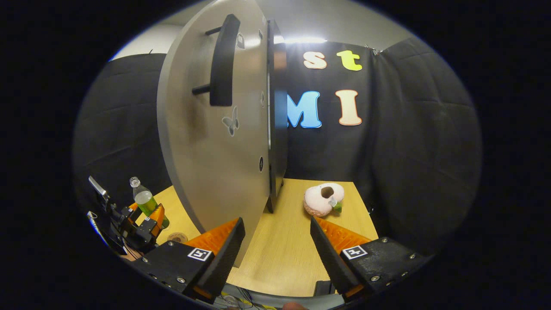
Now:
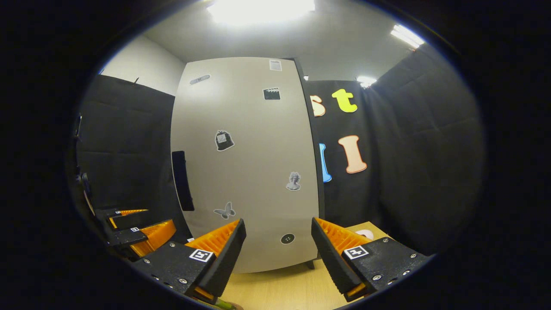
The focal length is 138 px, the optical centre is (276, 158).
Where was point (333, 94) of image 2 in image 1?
[338, 53]
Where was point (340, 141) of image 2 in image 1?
[337, 93]
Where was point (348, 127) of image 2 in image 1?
[348, 83]
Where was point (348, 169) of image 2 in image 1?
[341, 121]
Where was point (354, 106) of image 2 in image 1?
[359, 66]
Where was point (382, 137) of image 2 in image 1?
[383, 98]
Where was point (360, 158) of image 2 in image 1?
[355, 112]
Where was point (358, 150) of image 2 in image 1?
[355, 105]
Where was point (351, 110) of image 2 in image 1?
[355, 69]
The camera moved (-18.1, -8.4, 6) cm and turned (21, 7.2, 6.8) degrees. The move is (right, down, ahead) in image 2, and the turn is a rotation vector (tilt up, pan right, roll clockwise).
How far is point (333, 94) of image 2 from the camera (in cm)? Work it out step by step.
Match in image 1: (338, 53)
Lens distortion: too large to triangulate
Estimated depth ≈ 91.8 cm
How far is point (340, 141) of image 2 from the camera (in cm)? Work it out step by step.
Match in image 1: (337, 93)
Lens distortion: too large to triangulate
Estimated depth ≈ 85.1 cm
